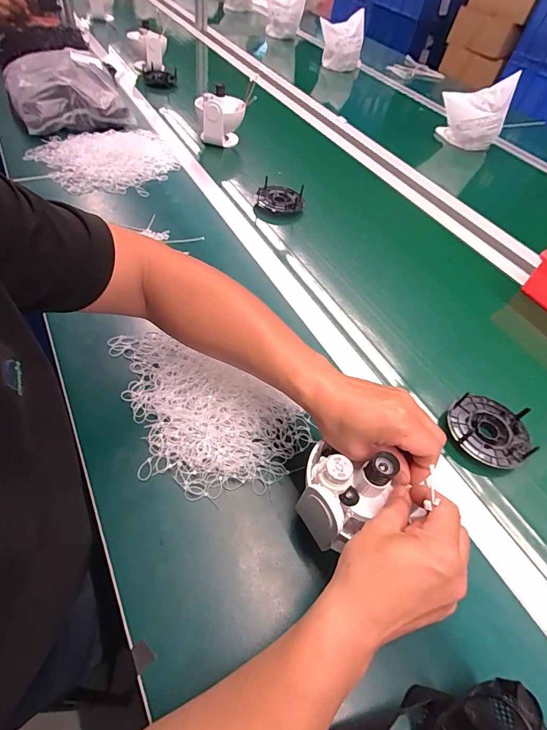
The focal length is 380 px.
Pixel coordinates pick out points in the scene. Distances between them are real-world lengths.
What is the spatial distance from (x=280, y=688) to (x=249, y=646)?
0.100m

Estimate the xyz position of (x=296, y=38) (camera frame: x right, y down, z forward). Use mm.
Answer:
(93, -1375, 1673)

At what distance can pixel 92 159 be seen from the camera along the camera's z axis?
77.6cm

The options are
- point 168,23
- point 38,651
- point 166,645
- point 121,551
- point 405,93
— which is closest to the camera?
point 38,651

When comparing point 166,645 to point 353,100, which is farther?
point 353,100

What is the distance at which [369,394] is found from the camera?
1.104 feet

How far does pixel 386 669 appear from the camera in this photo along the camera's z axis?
32.5 cm

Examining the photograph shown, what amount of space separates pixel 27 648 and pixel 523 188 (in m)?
1.460

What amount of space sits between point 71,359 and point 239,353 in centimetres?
26.0

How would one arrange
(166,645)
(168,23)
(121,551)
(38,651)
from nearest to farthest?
(38,651) → (166,645) → (121,551) → (168,23)

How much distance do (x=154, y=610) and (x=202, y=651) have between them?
2.15 inches

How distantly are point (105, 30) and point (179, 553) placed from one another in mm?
1944

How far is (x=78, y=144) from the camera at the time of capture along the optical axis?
0.811 m

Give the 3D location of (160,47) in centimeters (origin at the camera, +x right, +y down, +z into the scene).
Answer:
(-33.4, -92.7, 113.7)

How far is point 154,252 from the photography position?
37.8cm

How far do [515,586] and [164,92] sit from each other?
1346 millimetres

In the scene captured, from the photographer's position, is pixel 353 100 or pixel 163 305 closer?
pixel 163 305

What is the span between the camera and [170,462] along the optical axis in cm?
40.5

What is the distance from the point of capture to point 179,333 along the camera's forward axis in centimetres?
39.9

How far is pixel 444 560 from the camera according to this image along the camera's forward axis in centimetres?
25.8

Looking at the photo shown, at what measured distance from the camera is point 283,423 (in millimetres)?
452

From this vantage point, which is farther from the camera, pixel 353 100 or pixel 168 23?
pixel 168 23

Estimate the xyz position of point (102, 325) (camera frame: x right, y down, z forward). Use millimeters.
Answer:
(-241, -54, 521)
